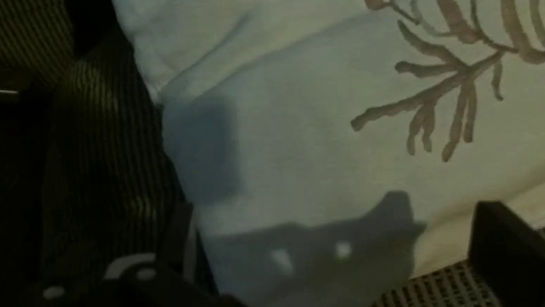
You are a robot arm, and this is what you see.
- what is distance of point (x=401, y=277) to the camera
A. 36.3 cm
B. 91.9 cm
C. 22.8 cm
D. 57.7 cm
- C.
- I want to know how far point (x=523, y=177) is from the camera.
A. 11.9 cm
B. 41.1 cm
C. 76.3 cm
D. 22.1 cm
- D.
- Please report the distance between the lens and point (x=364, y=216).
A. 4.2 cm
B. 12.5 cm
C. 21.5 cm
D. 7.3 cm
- C.
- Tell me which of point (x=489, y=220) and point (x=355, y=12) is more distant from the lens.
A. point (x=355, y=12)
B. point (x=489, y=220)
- A.
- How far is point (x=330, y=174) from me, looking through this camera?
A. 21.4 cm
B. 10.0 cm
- A.
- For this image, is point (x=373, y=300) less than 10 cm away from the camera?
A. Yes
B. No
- B.
